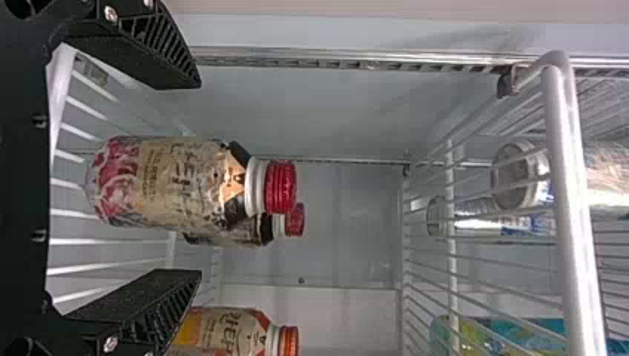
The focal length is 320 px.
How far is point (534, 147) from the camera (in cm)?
18.8
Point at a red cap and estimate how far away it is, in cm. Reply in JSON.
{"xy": [281, 181], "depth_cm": 21.2}
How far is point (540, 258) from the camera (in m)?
0.500
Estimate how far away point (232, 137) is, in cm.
39.8
